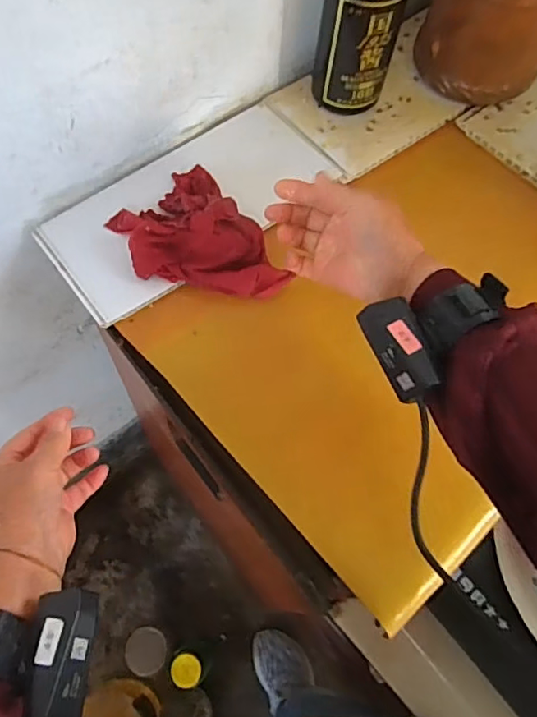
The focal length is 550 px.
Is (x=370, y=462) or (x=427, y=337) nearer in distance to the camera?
(x=427, y=337)

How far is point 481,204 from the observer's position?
586mm

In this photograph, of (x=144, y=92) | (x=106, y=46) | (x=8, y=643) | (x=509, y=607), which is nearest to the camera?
(x=8, y=643)

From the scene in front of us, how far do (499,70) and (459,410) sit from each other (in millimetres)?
432

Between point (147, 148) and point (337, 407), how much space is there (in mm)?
336

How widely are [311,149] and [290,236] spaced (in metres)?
0.168

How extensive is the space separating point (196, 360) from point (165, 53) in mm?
286

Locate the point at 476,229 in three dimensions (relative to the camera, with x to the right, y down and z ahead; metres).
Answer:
(0.214, -0.135, 0.579)

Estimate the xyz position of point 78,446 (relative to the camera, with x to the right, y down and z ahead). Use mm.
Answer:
(-164, 75, 463)

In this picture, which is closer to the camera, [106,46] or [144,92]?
[106,46]

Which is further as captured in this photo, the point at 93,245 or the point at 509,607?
the point at 509,607

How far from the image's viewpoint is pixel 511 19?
540 mm

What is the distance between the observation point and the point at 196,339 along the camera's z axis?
51.2 cm

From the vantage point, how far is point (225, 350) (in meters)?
0.510

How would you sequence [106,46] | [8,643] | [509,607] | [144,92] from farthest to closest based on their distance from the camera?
[509,607] → [144,92] → [106,46] → [8,643]

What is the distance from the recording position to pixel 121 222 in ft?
1.766

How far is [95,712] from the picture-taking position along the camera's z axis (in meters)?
1.129

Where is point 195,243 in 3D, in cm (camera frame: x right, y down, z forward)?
(-6.9, -10.9, 50.8)

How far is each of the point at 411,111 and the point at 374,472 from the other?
1.354 feet

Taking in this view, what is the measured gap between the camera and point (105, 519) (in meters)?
1.287

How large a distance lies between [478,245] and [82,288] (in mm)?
400

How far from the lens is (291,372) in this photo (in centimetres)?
50.6

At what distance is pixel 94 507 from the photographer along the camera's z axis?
4.254 feet
